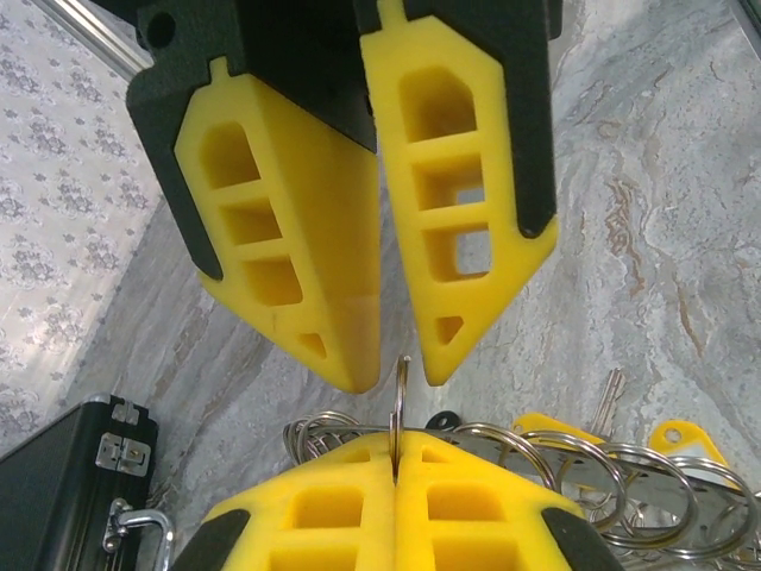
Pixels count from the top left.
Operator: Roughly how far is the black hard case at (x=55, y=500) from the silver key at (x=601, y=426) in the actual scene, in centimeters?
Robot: Approximately 35.4 cm
